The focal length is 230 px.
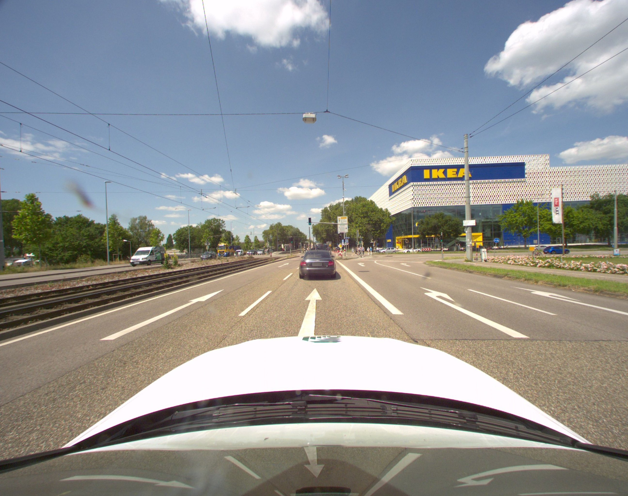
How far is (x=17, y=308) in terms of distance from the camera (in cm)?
702

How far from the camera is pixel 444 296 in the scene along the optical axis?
699 centimetres

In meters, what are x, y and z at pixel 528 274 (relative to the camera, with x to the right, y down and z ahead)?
(9.39, 1.24, 10.50)

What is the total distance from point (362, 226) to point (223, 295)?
69.6 meters

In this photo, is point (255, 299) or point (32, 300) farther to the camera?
point (32, 300)

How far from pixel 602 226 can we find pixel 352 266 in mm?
88892

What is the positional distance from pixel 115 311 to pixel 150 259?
31052mm

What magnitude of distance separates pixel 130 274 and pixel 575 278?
79.2 feet

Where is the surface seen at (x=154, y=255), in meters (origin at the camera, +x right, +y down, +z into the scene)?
(-22.84, 1.22, 32.81)

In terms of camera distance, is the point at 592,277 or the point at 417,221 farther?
the point at 417,221

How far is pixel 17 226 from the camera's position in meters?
24.5

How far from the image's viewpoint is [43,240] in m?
25.8

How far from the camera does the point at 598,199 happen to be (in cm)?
6740

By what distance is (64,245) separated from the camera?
56.6 meters

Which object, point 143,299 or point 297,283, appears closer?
point 143,299

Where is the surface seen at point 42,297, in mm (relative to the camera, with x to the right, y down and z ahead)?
(-11213, 2037, 9557)

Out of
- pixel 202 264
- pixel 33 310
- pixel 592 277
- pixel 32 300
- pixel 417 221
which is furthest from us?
pixel 417 221

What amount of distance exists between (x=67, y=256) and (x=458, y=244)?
107269mm

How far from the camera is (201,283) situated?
10.6 metres

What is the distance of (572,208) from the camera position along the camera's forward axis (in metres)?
63.9

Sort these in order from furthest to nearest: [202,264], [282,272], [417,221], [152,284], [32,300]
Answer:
[417,221] → [202,264] → [282,272] → [152,284] → [32,300]

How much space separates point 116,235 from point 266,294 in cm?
4359

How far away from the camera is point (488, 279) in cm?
1066
